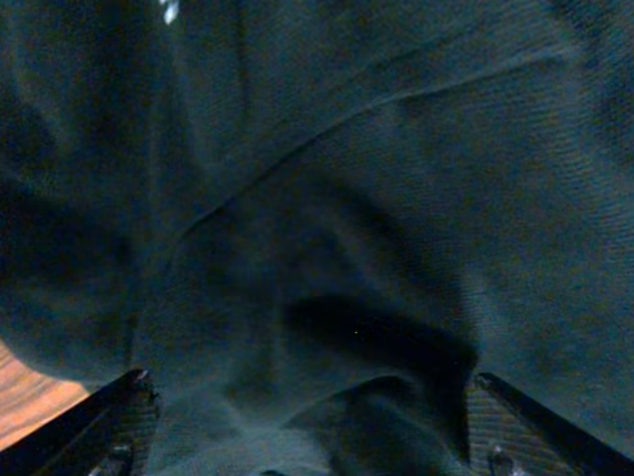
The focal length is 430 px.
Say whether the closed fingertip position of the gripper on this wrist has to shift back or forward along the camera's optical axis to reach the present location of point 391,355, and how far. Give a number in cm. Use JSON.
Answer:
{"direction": "forward", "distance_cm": 2.9}

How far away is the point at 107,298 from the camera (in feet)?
0.477

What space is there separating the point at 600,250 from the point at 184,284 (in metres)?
0.116

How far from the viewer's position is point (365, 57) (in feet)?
0.334

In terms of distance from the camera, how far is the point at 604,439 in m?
0.117

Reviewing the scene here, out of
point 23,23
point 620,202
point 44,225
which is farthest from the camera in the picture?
point 44,225

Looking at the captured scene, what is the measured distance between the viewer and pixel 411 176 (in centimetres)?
11.0

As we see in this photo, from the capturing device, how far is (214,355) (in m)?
0.136

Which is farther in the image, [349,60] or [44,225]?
[44,225]

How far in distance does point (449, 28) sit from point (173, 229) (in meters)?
0.094

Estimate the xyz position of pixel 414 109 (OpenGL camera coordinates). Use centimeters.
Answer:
(2.4, 3.1, -10.5)

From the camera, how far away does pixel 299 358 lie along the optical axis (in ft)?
0.421

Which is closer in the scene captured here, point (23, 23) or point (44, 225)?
point (23, 23)

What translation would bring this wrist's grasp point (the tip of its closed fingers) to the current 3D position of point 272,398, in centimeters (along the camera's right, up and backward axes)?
(-1.2, -1.5, -3.7)

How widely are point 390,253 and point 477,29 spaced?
5.7cm

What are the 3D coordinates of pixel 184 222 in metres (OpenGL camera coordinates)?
(-0.041, 0.005, -0.130)

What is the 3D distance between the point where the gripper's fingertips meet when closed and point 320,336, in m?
0.034

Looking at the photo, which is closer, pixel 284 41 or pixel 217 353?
pixel 284 41

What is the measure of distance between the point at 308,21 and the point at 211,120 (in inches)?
1.42

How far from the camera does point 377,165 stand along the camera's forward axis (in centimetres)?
11.1

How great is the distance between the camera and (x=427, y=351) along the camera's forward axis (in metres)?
0.122

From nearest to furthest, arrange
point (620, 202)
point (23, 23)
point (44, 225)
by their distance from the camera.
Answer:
point (620, 202), point (23, 23), point (44, 225)

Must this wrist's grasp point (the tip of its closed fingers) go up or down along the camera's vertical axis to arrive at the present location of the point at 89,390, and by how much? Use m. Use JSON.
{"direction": "down", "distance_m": 0.023}

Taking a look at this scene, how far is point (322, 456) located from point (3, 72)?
15.8cm

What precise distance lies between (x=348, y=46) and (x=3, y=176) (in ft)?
0.394

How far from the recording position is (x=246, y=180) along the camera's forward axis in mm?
121

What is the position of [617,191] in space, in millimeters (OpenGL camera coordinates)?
(69, 11, -98)
